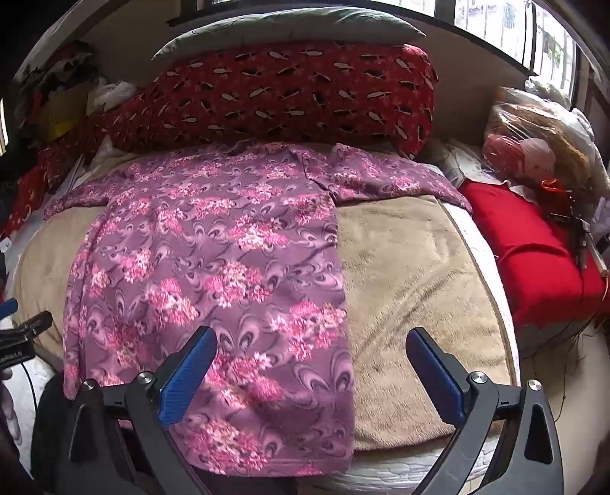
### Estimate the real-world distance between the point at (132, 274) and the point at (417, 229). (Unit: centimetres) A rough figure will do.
Roughly 38 centimetres.

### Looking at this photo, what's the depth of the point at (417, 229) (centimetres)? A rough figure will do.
Roughly 31 centimetres.

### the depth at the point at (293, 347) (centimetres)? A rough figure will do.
Roughly 20 centimetres.

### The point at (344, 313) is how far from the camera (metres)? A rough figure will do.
Roughly 0.22 metres.

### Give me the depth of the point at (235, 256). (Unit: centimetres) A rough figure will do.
Roughly 26 centimetres.

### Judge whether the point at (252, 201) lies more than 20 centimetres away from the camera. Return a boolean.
True

